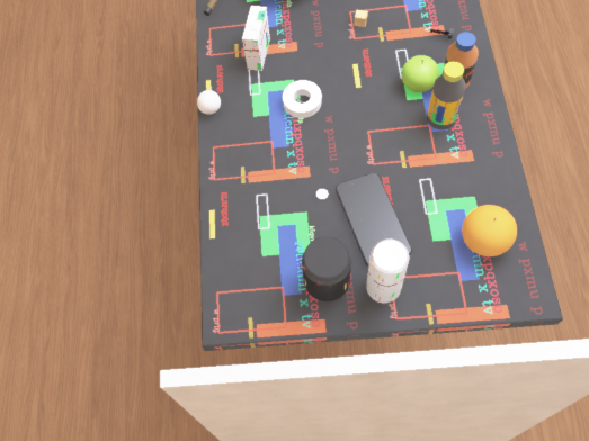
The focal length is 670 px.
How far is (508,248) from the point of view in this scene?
1.038 metres

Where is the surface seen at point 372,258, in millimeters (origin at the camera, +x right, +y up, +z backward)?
(108, -53, -946)

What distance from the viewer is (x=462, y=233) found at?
106.3cm

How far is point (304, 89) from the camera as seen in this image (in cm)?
121.6

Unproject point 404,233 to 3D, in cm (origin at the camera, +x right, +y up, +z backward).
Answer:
(17.6, -2.1, -109.6)

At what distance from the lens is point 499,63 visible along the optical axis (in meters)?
2.166

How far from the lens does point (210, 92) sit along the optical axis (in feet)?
3.922

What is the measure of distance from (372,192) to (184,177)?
1.036m

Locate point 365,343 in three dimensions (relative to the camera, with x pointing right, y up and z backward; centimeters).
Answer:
(18.7, -32.7, -180.1)

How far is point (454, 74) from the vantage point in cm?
106.8

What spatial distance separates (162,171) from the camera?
206.2 cm

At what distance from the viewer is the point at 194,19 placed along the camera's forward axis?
231.9cm

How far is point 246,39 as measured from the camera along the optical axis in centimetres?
118.7
